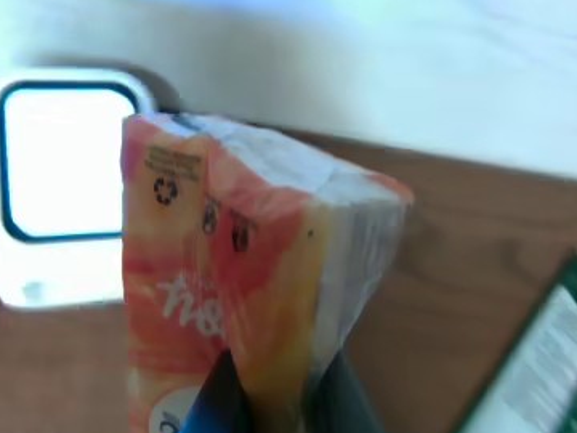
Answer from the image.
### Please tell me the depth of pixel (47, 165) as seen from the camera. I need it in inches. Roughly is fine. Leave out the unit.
11

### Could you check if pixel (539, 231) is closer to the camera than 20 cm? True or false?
False.

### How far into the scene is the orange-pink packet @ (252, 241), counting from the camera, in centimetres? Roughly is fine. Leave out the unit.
7

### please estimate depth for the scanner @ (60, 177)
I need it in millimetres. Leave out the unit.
271

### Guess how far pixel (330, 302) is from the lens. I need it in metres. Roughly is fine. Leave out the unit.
0.07

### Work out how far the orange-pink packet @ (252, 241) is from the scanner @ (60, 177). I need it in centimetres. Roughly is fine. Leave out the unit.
23

